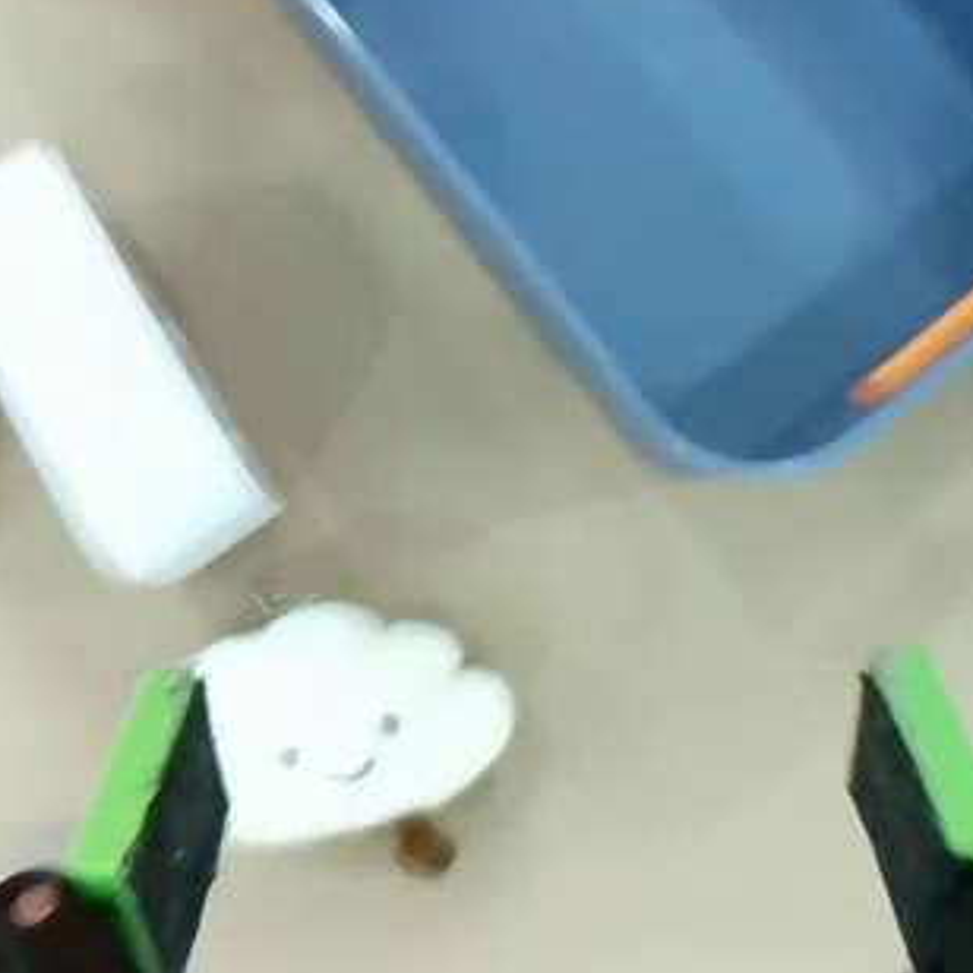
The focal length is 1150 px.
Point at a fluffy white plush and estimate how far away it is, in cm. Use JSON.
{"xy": [355, 721], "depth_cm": 32.0}
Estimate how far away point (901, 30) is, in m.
0.399
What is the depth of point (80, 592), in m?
0.367
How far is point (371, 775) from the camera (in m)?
0.321
